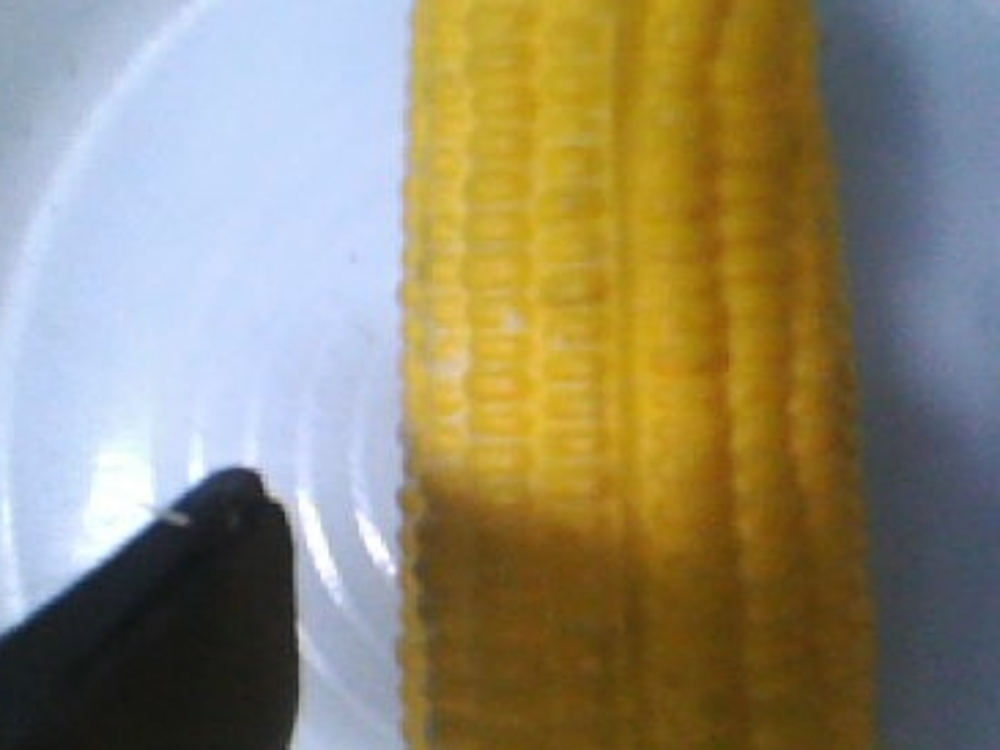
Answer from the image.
Measured left/right from the fingertips, the corn at pixel column 620, row 247 sits 0.7 cm left.
Measured left/right from the fingertips, the plate at pixel column 152, row 190 sits 7.0 cm left.
Along where the gripper points, the separation between its tips and the plate at pixel column 152, row 190 is 6.8 cm.
Moving straight along its axis, the tool tip reaches the level of the corn at pixel column 620, row 247 after 1.9 cm.
